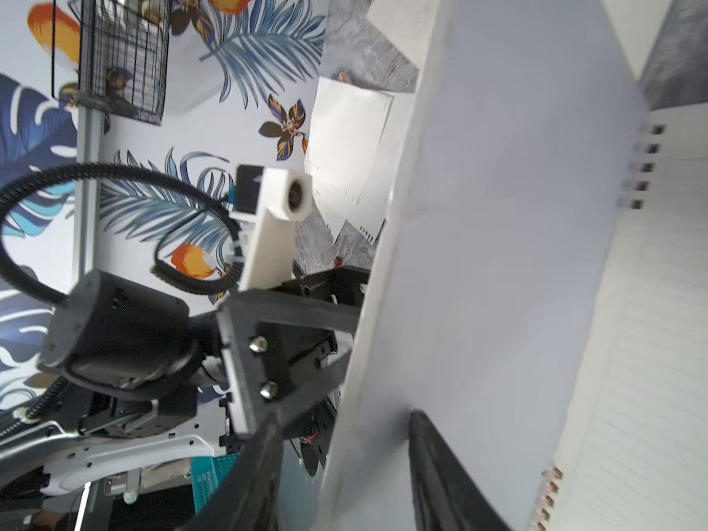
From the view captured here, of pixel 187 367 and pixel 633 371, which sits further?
pixel 187 367

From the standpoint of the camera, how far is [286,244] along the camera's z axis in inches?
7.66

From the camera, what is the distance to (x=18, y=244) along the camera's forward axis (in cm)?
50.1

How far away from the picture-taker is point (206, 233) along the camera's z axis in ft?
2.164

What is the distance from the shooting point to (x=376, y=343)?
0.080 meters

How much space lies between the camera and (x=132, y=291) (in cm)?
18.5

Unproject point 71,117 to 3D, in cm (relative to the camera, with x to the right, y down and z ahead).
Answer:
(-49.1, -23.9, 50.0)

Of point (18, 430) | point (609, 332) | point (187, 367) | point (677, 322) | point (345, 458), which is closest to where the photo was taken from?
point (345, 458)

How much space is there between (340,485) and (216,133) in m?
0.704

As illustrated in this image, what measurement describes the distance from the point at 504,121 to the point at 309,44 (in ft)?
2.513

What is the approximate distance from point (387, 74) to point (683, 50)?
30.8cm

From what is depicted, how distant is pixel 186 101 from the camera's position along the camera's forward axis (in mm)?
596

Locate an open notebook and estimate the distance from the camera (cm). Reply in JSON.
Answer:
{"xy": [671, 367], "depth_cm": 15.9}

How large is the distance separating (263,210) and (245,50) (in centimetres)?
62.2

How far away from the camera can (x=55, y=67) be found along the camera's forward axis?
0.471 meters

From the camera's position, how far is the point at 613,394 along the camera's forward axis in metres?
0.179

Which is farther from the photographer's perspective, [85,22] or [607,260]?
[85,22]

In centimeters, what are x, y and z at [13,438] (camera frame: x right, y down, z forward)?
(-27.6, 13.1, 23.6)
